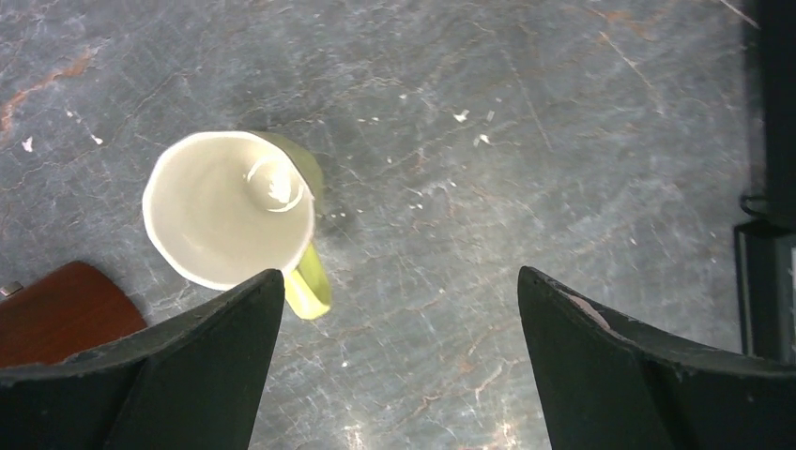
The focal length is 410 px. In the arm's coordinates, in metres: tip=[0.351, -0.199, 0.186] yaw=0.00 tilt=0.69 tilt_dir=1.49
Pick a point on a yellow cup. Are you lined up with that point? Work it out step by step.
Yellow cup: at (230, 206)
Going straight down, the gripper lands at: (386, 207)
Gap right in the picture ≈ -0.104 m
Gap up in the picture ≈ 0.009 m
Picture right, in the arm's axes = (cos(yaw), sin(yaw)) = (cos(0.00), sin(0.00)) = (1.000, 0.000)
Picture up, in the arm's axes = (-sin(yaw), cos(yaw)) = (0.000, 1.000)
Move = gap right × picture right + gap up × picture up = -0.104 × (1.000, 0.000) + 0.009 × (0.000, 1.000) = (-0.104, 0.009) m
Goal = tip + move = (0.351, -0.199) + (-0.104, 0.009) = (0.247, -0.190) m
Distance to move = √((-0.104)² + 0.009²) = 0.104 m
Lined up (within 0.02 m)? 0.104 ≥ 0.02, so no
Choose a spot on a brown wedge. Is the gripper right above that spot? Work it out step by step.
Brown wedge: at (56, 309)
Going straight down, the gripper lands at: (386, 207)
Gap right in the picture ≈ -0.222 m
Gap up in the picture ≈ -0.058 m
Picture right, in the arm's axes = (cos(yaw), sin(yaw)) = (cos(0.00), sin(0.00)) = (1.000, 0.000)
Picture up, in the arm's axes = (-sin(yaw), cos(yaw)) = (0.000, 1.000)
Move = gap right × picture right + gap up × picture up = -0.222 × (1.000, 0.000) + (-0.058) × (0.000, 1.000) = (-0.222, -0.058) m
Goal = tip + move = (0.351, -0.199) + (-0.222, -0.058) = (0.129, -0.257) m
Distance to move = √((-0.222)² + (-0.058)²) = 0.229 m
Lined up (within 0.02 m)? 0.229 ≥ 0.02, so no
